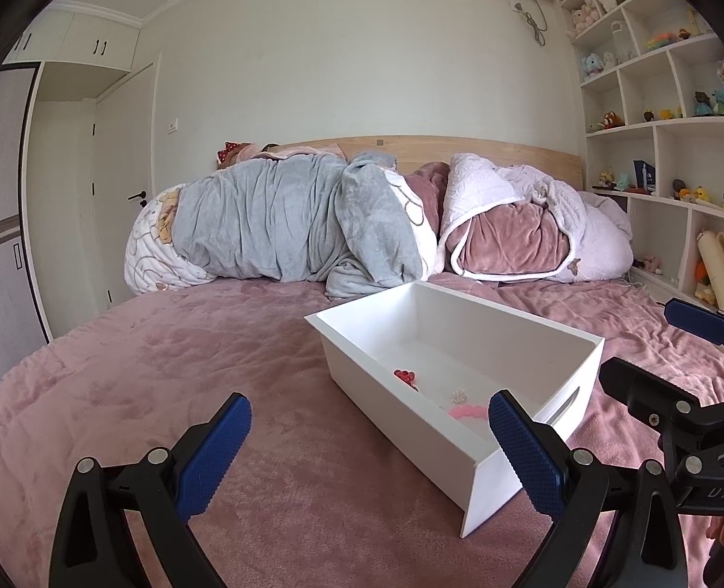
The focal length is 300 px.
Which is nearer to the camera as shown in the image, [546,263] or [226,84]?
[546,263]

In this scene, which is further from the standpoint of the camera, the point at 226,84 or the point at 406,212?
the point at 226,84

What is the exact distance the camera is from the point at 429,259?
2.317 feet

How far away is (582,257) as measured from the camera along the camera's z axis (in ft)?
2.550

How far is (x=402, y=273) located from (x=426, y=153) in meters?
0.827

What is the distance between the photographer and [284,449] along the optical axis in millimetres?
268

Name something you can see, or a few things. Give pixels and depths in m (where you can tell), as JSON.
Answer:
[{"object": "red bead bracelet", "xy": [404, 375]}, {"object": "white open box", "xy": [532, 333], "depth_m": 0.266}, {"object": "wooden headboard", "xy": [461, 147]}]

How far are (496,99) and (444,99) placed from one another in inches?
10.56

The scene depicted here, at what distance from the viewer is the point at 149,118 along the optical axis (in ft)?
4.475

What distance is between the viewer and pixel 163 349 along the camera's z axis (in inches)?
20.21

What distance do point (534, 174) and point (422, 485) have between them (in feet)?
3.813

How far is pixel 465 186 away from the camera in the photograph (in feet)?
2.497

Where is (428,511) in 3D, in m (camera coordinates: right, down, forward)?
(0.053, 0.173, 0.187)

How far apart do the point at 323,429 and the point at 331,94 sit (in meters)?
1.489

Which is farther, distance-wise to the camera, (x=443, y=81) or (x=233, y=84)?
(x=233, y=84)

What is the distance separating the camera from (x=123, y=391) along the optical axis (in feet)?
1.187

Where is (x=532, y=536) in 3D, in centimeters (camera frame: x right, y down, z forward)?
(12.8, 17.9, 13.7)

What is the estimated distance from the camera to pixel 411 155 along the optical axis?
124.1 centimetres
